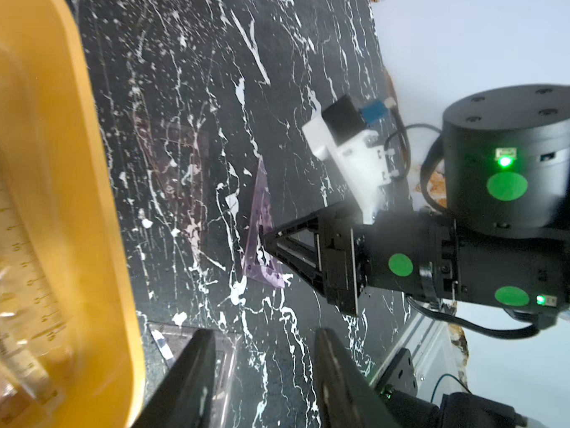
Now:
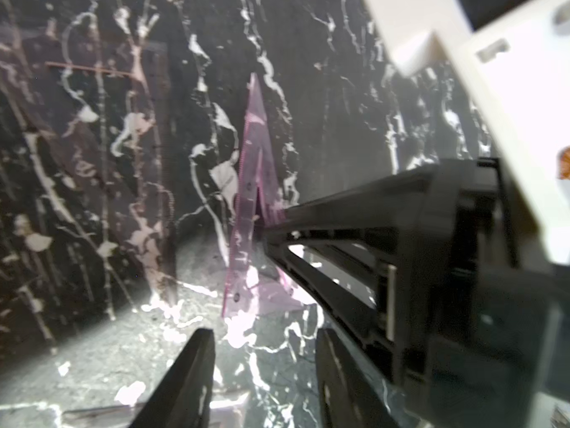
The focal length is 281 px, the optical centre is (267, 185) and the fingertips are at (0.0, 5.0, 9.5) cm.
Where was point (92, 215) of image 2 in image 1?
[170, 213]
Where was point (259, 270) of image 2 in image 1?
[248, 259]
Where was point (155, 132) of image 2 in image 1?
[201, 174]
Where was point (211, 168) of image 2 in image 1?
[225, 196]
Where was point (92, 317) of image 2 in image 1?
[166, 268]
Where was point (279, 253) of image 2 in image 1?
[271, 247]
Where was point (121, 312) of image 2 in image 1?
[179, 268]
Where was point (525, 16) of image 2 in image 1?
[355, 140]
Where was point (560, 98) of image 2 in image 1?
[370, 167]
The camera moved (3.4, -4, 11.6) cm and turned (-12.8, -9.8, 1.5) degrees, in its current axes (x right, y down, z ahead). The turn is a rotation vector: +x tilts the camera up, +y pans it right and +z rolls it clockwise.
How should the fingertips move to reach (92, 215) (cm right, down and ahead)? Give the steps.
Match in image 1: (170, 213)
Lens distortion: small
With the camera's turn undone = (170, 213) rotated by (12.8, 9.8, -1.5) degrees = (221, 152)
Parallax in x = 221 − 92 = 129 px
Pixels from centre = 221 − 267 = -46 px
Depth = (focal length × move right − pixels from centre × move ahead) ÷ parallax = (281 × 3.4 − (-46) × 11.6) ÷ 129 = (955.4 − (-533.6)) ÷ 129 = 1489 ÷ 129 = 11.5 cm
Right of the camera = (x − centre x) × depth ÷ focal length = (92 − 267) × 11.5 ÷ 281 = -7.2 cm
Down from the camera = (y − centre y) × depth ÷ focal length = (215 − 185) × 11.5 ÷ 281 = 1.2 cm
From the fingertips = (right, down, depth) − fingertips = (-7.2, 1.2, 11.5) − (0.0, 5.0, 9.5) = (-7.2, -3.8, 2.0) cm
Between the fingers? no
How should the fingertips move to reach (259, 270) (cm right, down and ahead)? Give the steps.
Match in image 1: (248, 259)
Lens distortion: small
With the camera's turn undone = (248, 259) rotated by (12.8, 9.8, -1.5) degrees = (297, 194)
Parallax in y = 194 − 270 = -76 px
Pixels from centre = 194 − 185 = 9 px
Depth = (focal length × move down − pixels from centre × move ahead) ÷ parallax = (281 × (-4) − 9 × 11.6) ÷ (-76) = (-1124 − 104.4) ÷ (-76) = -1228.4 ÷ (-76) = 16.2 cm
Right of the camera ≈ -0.4 cm
Down from the camera ≈ 4.6 cm
From the fingertips = (right, down, depth) − fingertips = (-0.4, 4.6, 16.2) − (0.0, 5.0, 9.5) = (-0.4, -0.4, 6.7) cm
Between the fingers? no
